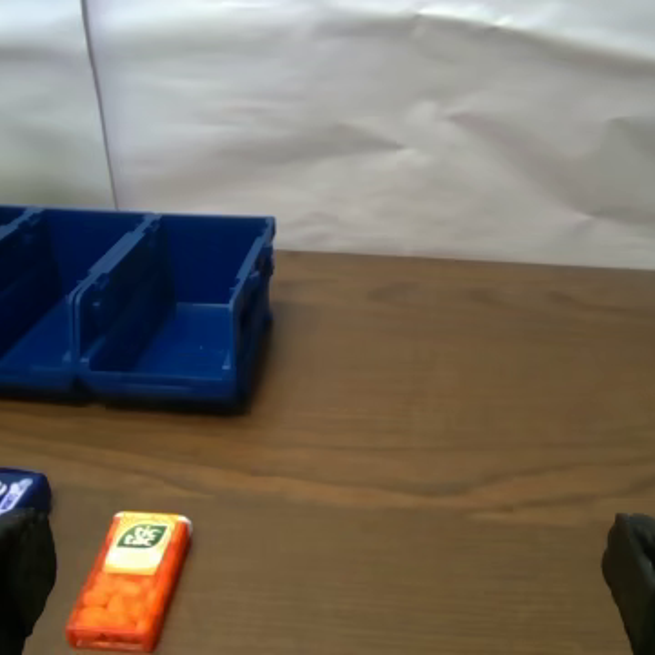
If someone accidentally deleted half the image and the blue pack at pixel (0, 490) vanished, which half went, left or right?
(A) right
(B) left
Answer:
(B)
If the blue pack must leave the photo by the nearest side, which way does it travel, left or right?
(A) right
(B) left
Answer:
(B)
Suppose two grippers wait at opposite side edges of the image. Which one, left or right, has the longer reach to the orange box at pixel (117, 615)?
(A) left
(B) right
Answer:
(B)
